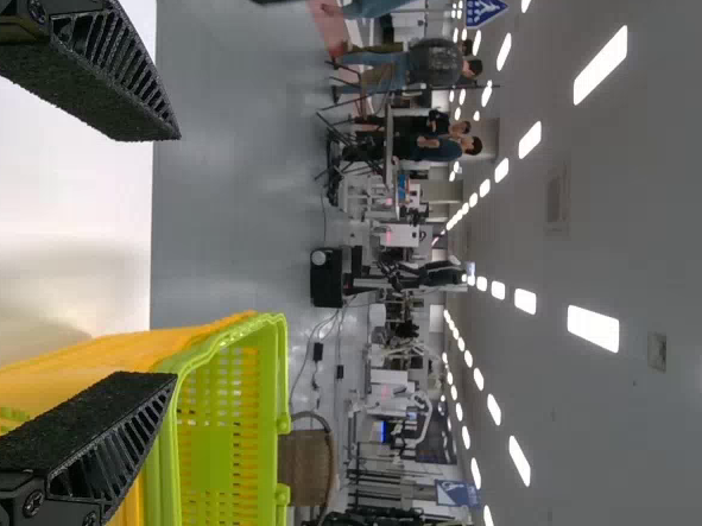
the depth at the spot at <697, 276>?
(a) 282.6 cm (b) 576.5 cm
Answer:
a
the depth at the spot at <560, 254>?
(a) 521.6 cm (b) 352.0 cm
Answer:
a
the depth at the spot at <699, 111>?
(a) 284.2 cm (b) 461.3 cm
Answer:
a
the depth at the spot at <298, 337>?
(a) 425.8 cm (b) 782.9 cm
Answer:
a
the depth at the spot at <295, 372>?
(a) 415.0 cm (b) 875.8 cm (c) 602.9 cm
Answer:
a
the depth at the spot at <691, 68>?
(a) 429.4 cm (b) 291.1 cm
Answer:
b
